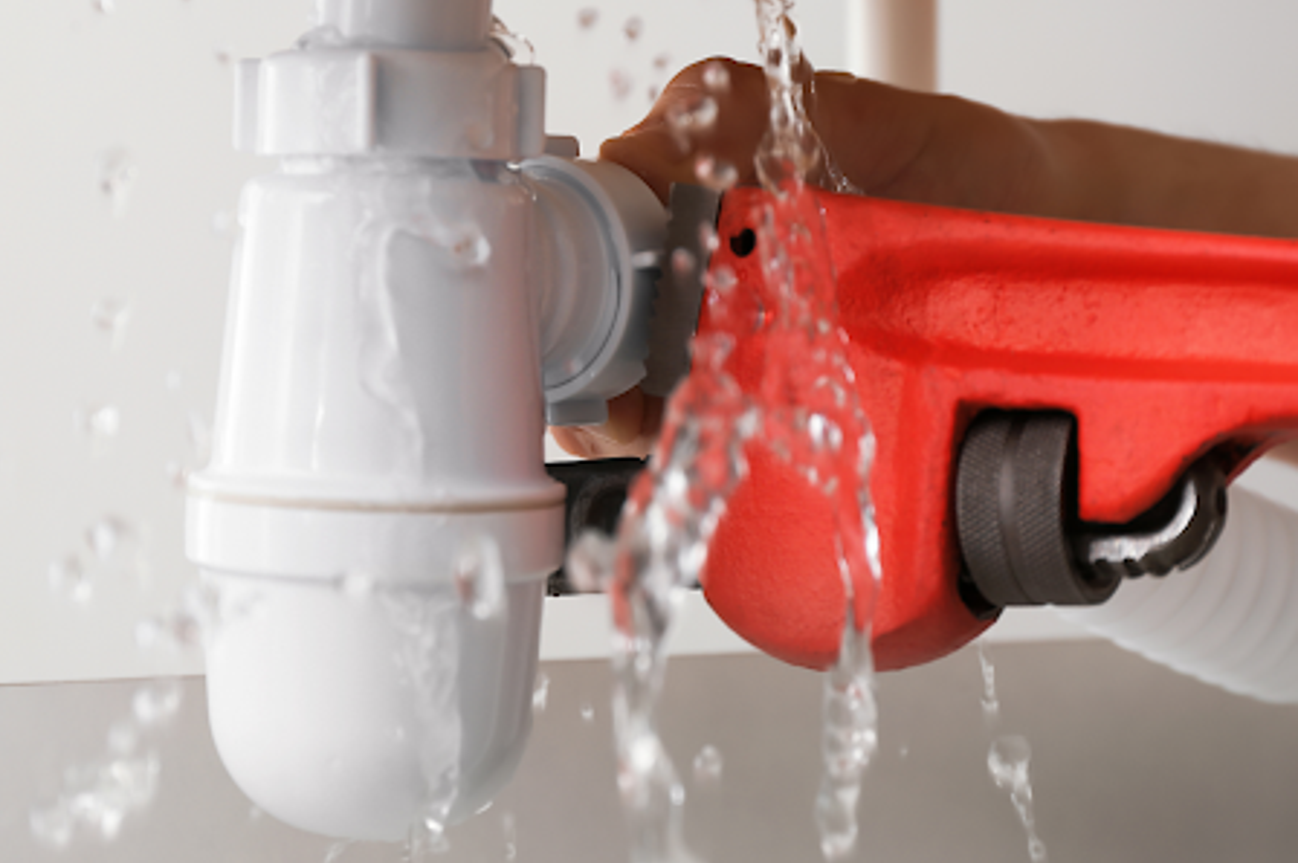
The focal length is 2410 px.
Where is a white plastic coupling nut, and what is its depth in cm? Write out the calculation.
Pixel: (389, 105)
Edge pixels: (239, 102), (543, 108)
Size in the image = sqrt((543 - 239)**2 + (108 - 102)**2) = 304 px
Actual size ~ 5.8 cm
Depth = focal length * actual size / size in the image = 2410 * 5.8 / 304 = 46.0 cm
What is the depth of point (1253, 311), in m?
0.53
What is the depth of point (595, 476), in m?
0.52
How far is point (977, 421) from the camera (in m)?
0.52
